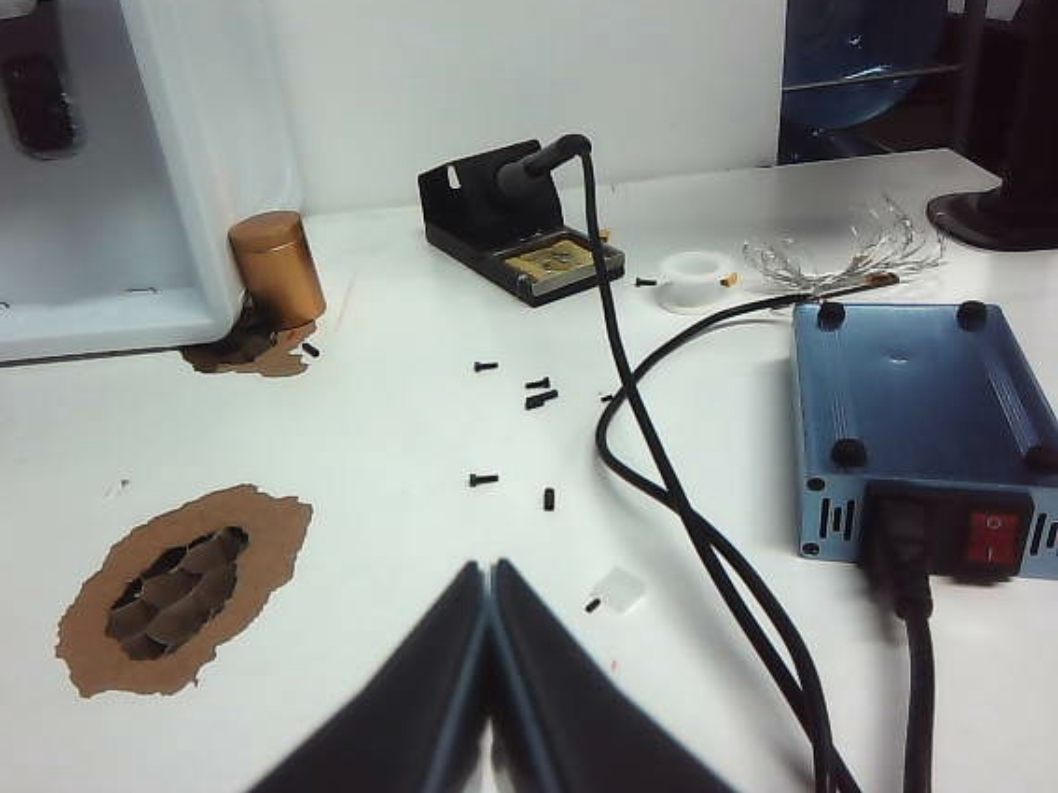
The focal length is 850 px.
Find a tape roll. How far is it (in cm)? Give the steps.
Location: (695, 277)
Endpoints: (662, 282), (736, 278)
Span in the image = sqrt((736 - 662)**2 + (282 - 278)**2) = 74 px
Actual span ~ 4.8 cm
Depth = focal length * actual span / span in the image = 850 * 4.8 / 74 = 55.1 cm
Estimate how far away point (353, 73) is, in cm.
72.5
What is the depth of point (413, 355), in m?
0.52
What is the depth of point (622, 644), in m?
0.31
